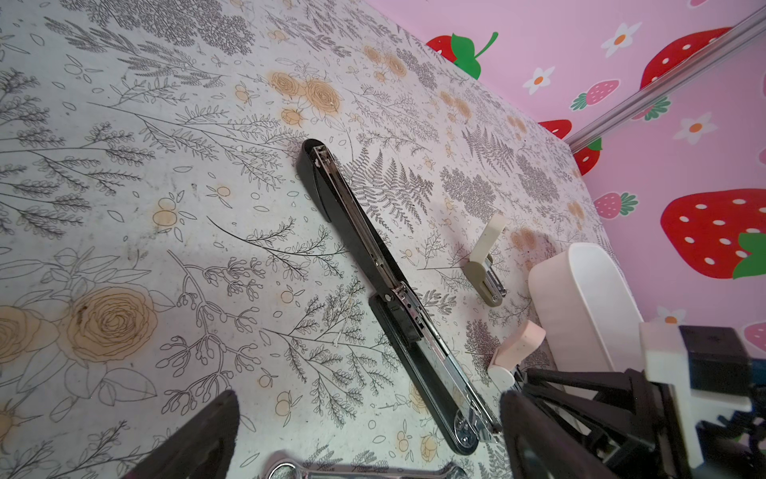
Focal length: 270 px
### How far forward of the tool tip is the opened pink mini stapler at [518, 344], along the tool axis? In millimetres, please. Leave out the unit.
123

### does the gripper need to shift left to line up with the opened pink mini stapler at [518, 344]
no

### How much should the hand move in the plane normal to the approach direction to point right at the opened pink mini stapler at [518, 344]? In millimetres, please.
right by 138, then down by 97

